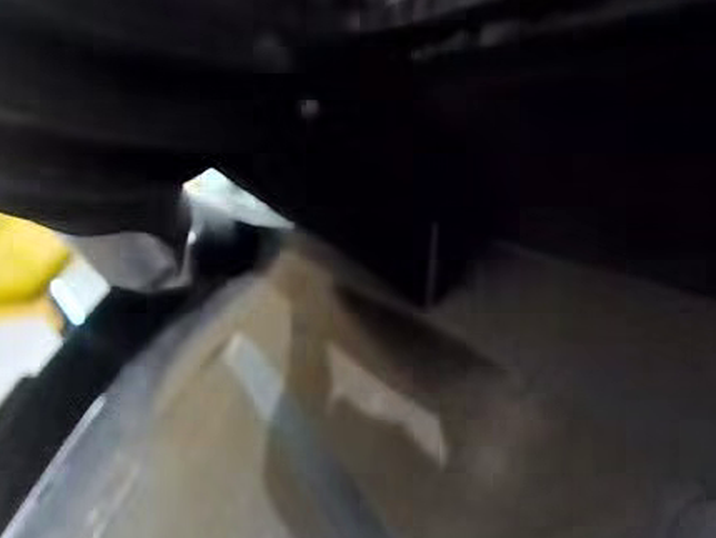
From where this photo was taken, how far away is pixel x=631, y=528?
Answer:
The depth is 79 mm.
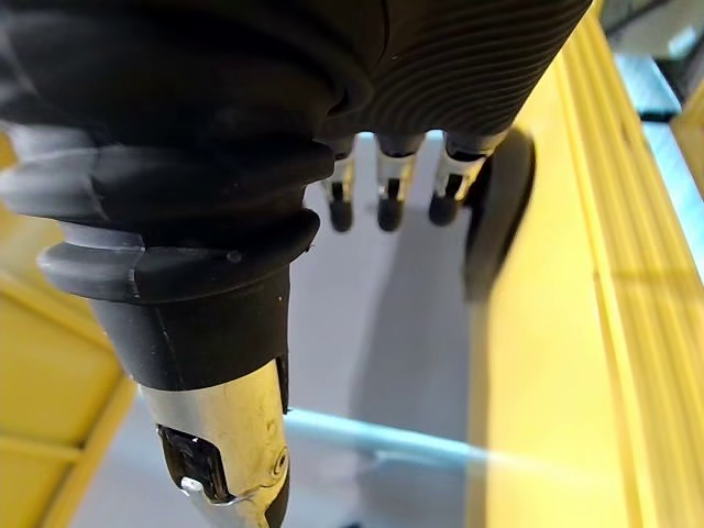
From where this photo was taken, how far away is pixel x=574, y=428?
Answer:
The depth is 180 mm.
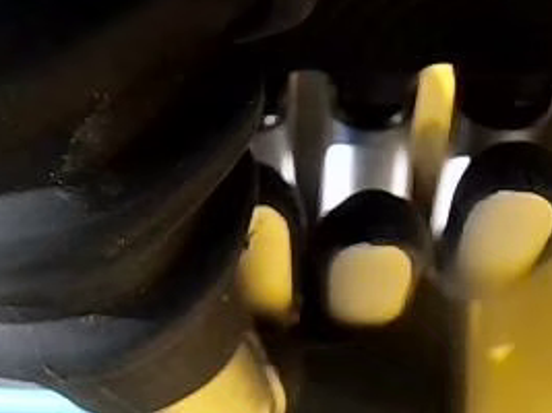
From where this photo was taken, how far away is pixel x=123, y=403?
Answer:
The depth is 79 mm.
